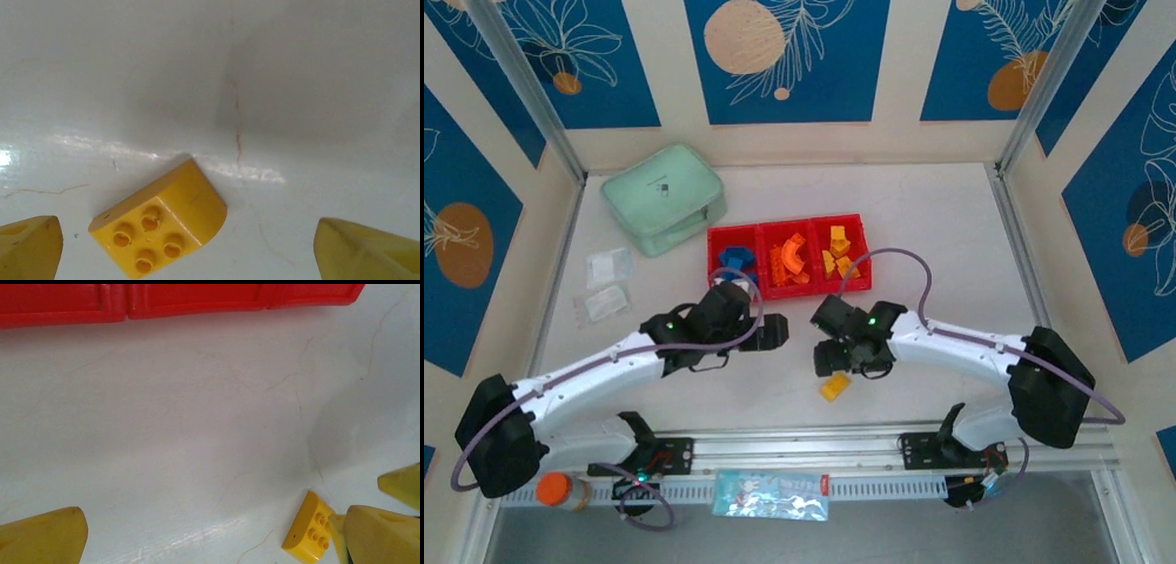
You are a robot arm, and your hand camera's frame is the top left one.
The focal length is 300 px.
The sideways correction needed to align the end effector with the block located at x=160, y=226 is 12 millimetres left.
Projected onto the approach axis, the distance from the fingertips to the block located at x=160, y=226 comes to 24 millimetres.
